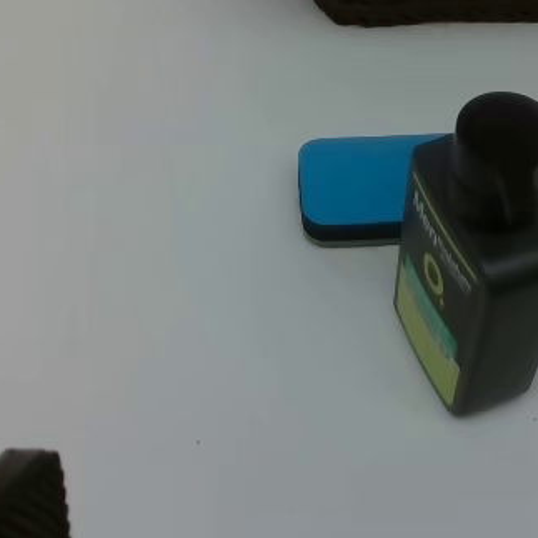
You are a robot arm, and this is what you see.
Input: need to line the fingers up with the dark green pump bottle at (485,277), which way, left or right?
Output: Right.
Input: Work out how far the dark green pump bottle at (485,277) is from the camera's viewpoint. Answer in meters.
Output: 0.322 metres.
